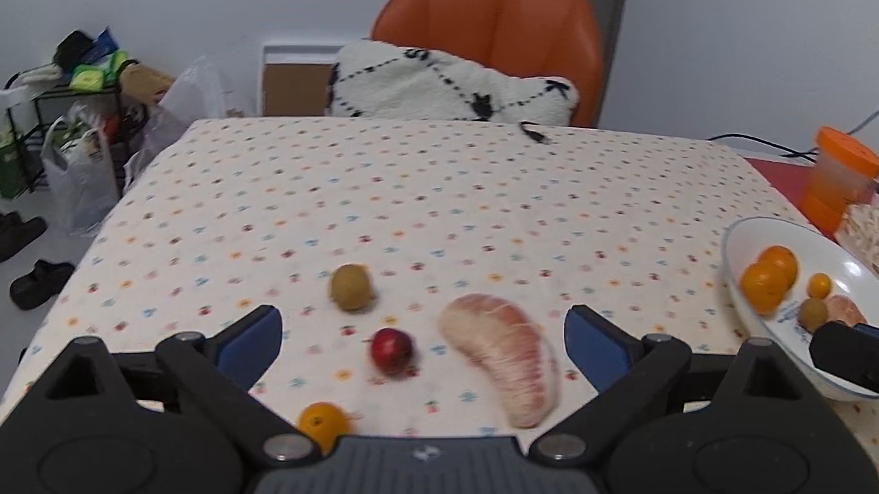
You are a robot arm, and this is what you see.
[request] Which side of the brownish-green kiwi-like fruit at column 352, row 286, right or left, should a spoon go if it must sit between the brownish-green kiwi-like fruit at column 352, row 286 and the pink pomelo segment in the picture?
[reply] right
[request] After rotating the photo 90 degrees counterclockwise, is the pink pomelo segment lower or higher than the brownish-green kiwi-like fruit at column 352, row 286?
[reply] higher
